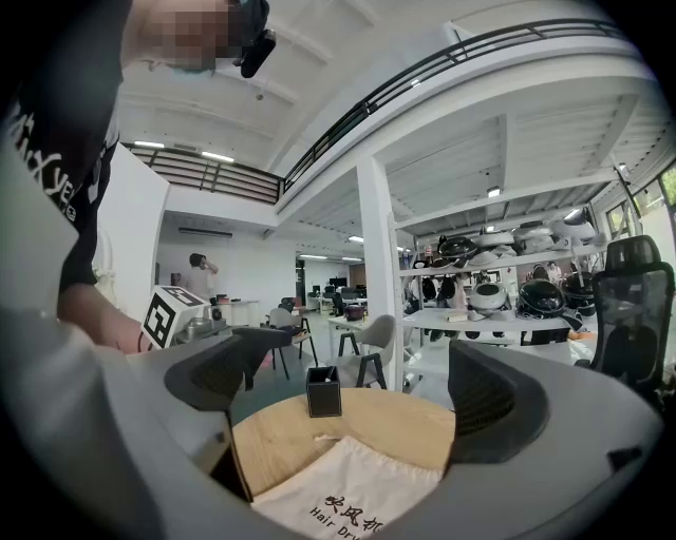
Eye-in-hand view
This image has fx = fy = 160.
depth difference (the spot at pixel <409, 385> farther than the box @ <323, 392>) (metres): 1.27
camera range to the spot at pixel <300, 152> (metres): 4.71
nearest to cam (the spot at pixel <443, 322>|the spot at pixel <324, 346>): spot at pixel <443, 322>
farther from viewpoint the spot at pixel <417, 391> vs the spot at pixel <486, 317>: spot at pixel <417, 391>
the spot at pixel <303, 281> depth estimate (metres): 5.81
the box @ <323, 392> ↔ the spot at pixel <300, 152> distance (metres): 6.13
spatial distance the spot at pixel <443, 322> to the spot at pixel <409, 385> (metres): 1.21
